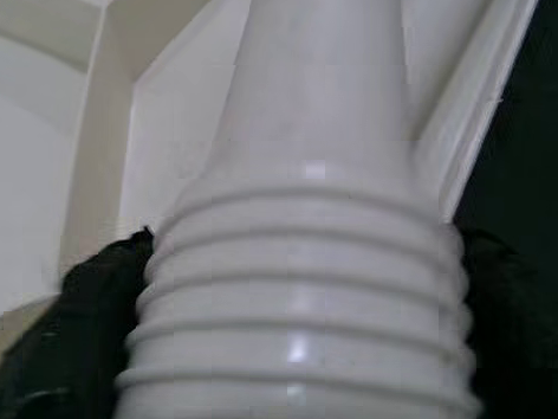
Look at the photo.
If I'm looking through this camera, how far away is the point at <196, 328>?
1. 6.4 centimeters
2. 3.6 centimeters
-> 1.
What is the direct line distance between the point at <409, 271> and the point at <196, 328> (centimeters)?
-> 2.9 centimeters
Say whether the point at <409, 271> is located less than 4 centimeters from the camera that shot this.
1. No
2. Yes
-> 1.
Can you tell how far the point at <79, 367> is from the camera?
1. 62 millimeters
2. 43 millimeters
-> 1.
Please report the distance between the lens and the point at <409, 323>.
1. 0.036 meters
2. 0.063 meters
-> 2.
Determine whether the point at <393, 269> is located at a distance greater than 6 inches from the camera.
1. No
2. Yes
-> 1.
